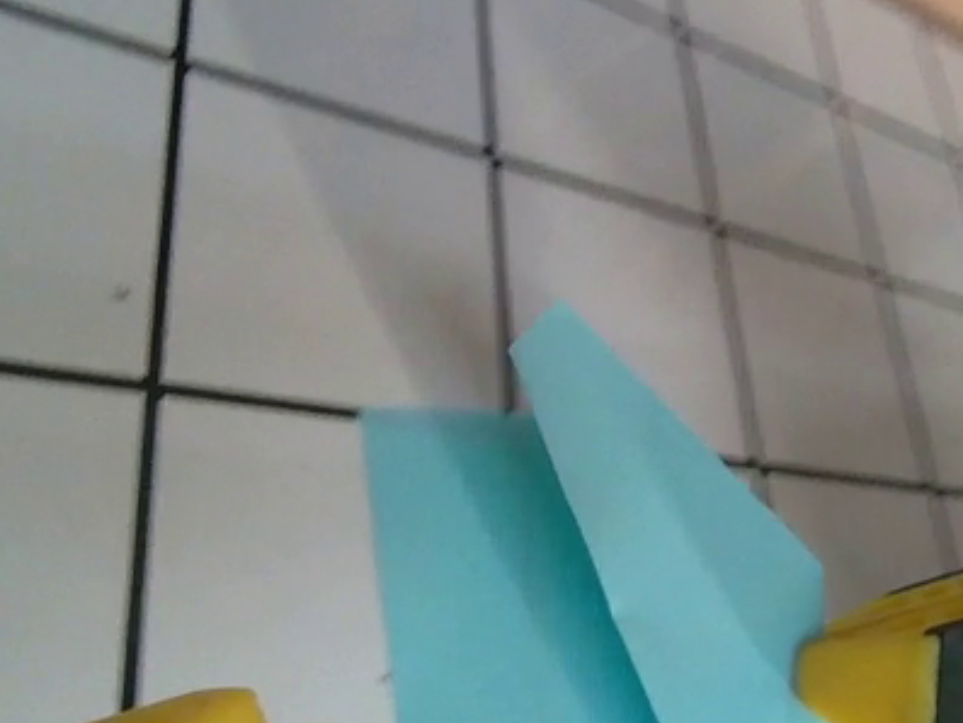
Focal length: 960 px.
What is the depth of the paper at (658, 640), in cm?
24.4
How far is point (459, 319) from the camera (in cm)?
28.9
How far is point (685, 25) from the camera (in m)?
0.420
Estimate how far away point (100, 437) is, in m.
0.218
